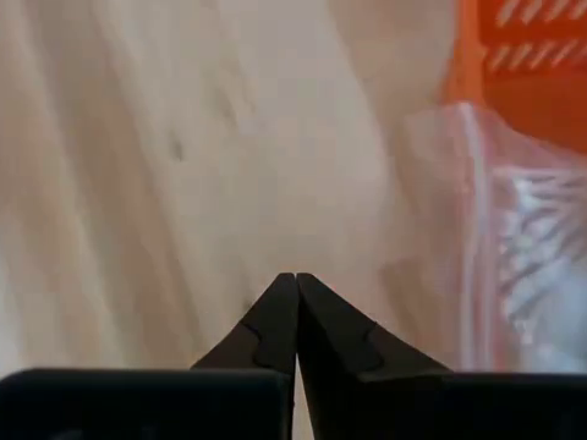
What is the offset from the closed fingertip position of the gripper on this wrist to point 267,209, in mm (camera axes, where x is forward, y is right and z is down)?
(57, -12, -23)

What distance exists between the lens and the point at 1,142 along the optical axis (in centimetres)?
17.5

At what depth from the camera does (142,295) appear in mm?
166

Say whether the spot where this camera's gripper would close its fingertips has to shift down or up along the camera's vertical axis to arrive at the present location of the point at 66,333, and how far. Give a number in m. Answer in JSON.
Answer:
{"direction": "down", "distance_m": 0.031}

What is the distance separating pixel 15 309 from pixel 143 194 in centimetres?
8.0

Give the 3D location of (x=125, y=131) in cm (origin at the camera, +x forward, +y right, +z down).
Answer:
(17.3, -7.6, -4.0)

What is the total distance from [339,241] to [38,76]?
16.0 cm

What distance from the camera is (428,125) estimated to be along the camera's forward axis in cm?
16.6

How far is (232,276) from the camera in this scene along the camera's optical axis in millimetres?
165

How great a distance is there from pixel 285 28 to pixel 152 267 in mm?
119

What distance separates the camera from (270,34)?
17.2 cm

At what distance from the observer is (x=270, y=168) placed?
0.168m

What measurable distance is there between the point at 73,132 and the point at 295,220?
0.110 m

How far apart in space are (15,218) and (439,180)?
7.40 inches

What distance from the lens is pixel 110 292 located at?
0.548 feet

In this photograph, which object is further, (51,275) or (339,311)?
(51,275)

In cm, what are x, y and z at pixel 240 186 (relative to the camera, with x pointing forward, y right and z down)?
(16.8, -2.3, -1.4)

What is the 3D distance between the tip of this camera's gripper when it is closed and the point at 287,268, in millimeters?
55

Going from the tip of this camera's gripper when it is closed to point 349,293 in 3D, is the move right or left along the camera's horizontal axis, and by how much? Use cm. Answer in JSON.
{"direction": "right", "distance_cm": 2.1}

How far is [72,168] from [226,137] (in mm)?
73

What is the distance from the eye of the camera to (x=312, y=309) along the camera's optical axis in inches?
3.21

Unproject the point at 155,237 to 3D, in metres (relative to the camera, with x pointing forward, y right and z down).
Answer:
(0.168, -0.060, 0.008)

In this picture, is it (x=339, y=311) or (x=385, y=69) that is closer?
(x=339, y=311)

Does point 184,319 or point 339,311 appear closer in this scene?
point 339,311

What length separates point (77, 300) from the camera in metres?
0.167
